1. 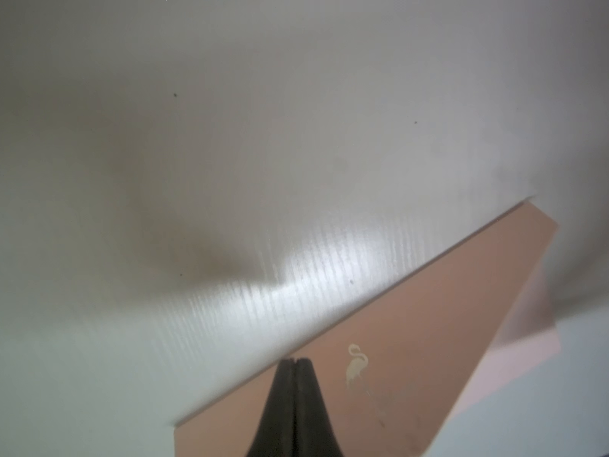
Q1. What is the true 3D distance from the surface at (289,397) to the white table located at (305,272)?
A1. Around 60 millimetres.

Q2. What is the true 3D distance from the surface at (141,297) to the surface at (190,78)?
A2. Around 92 millimetres.

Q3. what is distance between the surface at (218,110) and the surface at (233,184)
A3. 28 millimetres or so.

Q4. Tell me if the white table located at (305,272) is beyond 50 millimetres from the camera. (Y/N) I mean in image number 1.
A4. Y.

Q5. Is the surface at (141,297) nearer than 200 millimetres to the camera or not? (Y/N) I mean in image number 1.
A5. Y.

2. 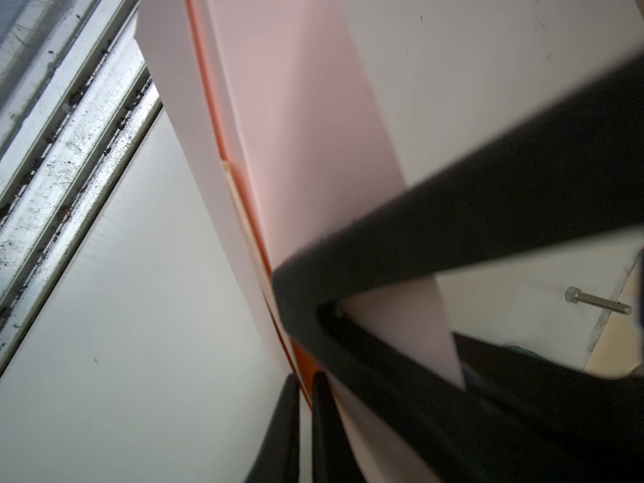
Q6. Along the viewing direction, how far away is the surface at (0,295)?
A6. Estimated at 177 millimetres.

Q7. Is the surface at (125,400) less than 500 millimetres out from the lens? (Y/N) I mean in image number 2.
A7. Y.

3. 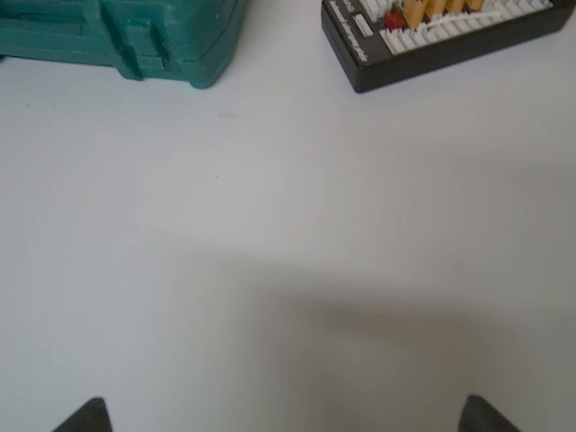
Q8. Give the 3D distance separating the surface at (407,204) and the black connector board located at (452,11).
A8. Close to 121 millimetres.

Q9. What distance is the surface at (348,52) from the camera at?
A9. About 206 millimetres from the camera.

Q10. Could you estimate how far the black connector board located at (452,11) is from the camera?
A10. Approximately 219 millimetres.

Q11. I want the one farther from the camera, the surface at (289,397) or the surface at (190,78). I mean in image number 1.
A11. The farther one is the surface at (190,78).

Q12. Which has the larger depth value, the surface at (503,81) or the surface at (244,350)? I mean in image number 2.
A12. The farther one is the surface at (503,81).

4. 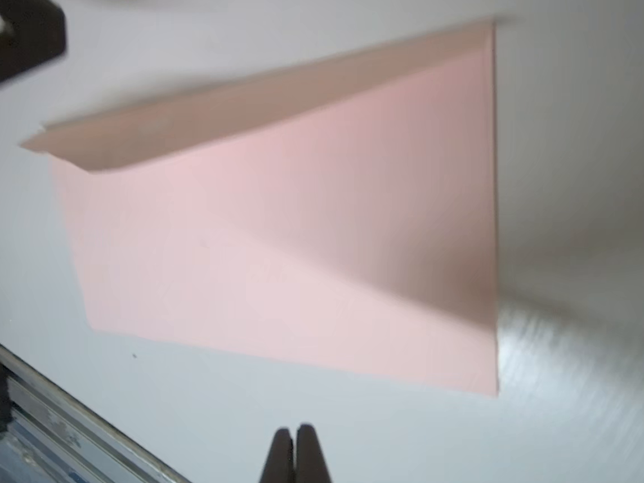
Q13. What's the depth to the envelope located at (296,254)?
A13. I'd say 148 millimetres.

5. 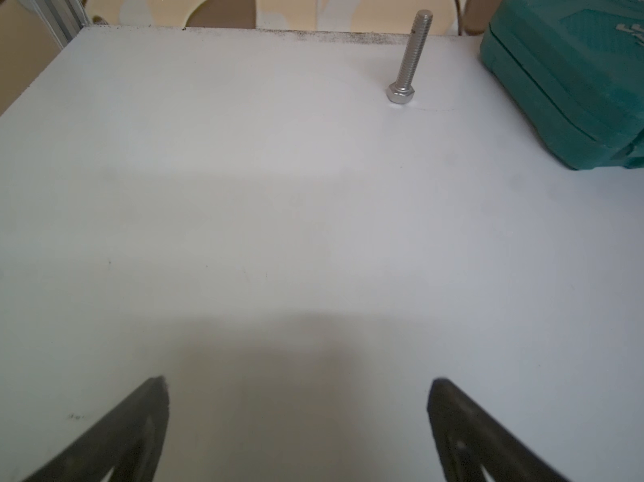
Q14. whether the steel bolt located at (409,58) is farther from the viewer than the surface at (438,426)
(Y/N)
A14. Y.

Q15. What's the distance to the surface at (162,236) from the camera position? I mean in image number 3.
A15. Around 184 millimetres.

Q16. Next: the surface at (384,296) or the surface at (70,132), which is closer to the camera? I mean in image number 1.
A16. It looks like the surface at (70,132) is nearer.

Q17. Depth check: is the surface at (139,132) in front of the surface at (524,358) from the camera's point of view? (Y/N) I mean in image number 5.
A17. N.

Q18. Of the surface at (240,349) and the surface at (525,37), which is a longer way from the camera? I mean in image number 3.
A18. That would be the surface at (525,37).

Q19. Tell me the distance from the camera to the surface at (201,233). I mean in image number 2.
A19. It's roughly 226 millimetres from the lens.

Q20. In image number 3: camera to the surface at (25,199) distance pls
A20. 199 millimetres.

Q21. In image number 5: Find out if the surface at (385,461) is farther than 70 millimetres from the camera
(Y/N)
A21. Y.

